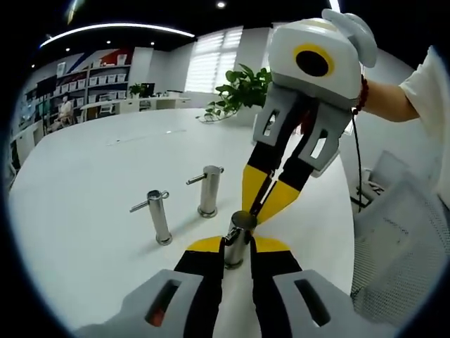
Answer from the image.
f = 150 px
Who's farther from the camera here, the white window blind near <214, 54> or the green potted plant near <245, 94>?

The white window blind.

